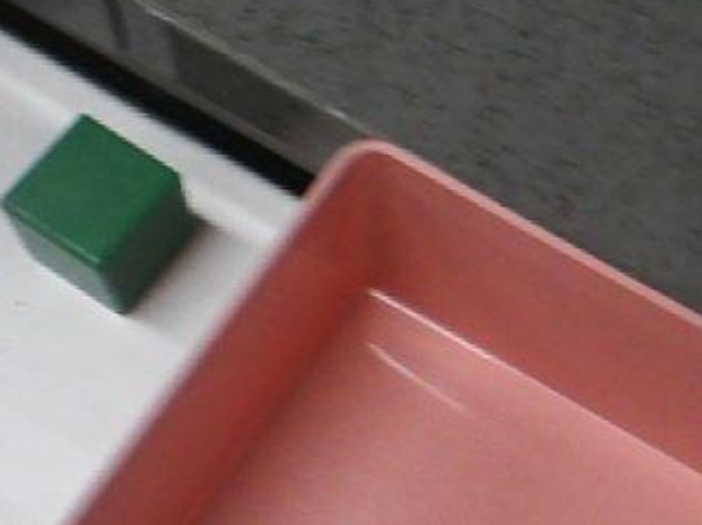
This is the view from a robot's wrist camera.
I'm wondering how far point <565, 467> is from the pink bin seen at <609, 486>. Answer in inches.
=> roughly 0.7in
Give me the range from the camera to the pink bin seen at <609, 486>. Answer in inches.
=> roughly 16.3in
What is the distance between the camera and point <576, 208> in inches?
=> roughly 14.1in
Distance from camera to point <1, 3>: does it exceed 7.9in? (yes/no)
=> yes
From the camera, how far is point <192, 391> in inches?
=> roughly 12.9in
